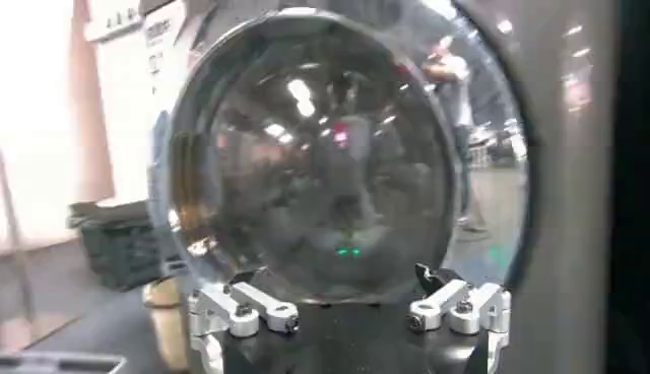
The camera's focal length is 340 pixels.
The camera is separated from the spot at column 526, row 137 by 36.2cm.
The range from the camera to the spot at column 631, row 156 is 34.5cm.
The vector from the spot at column 134, row 42 to the spot at column 127, row 320 has a length of 128.7cm.
The depth at the spot at column 178, row 141 is 53.0cm.
From the camera's viewpoint, the closer of the spot at column 115, row 324 and the spot at column 134, row 42 is the spot at column 115, row 324.
The distance between the lens and the spot at column 127, row 320 is 136.4cm.
